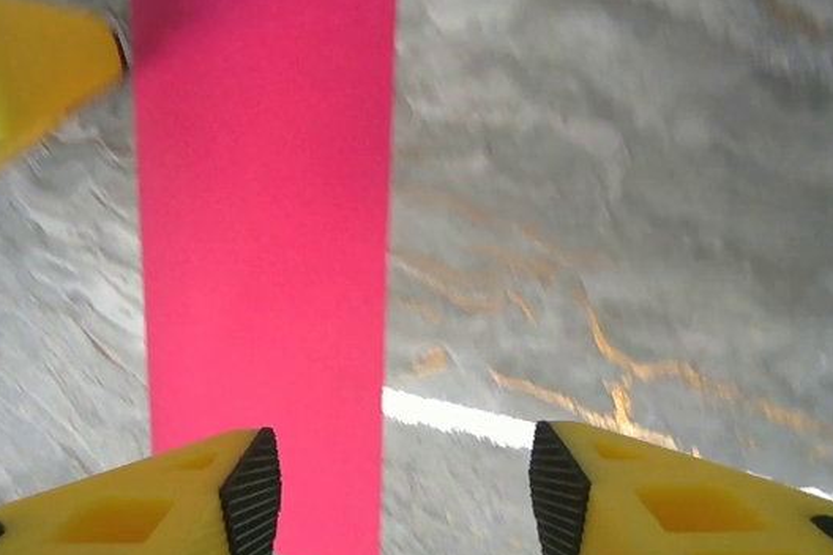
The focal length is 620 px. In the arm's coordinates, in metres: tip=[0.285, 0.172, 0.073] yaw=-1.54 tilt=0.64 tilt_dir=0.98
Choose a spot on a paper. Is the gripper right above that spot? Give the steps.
Paper: pixel (261, 205)
Where the gripper would land: (536, 350)
Offset right in the picture: about -0.083 m
Offset up in the picture: about 0.033 m
Picture right, in the arm's axes = (cos(yaw), sin(yaw)) = (cos(-1.54), sin(-1.54)) = (0.031, -1.000)
Picture up, in the arm's axes = (-sin(yaw), cos(yaw)) = (1.000, 0.031)
Move = offset right * picture right + offset up * picture up = -0.083 * (0.031, -1.000) + 0.033 * (1.000, 0.031) = (0.030, 0.084) m
Goal = tip + move = (0.285, 0.172) + (0.030, 0.084) = (0.315, 0.256) m
Distance to move = sqrt(0.030^2 + 0.084^2) = 0.089 m
Lined up (within 0.02 m)? 0.089 >= 0.02, so no
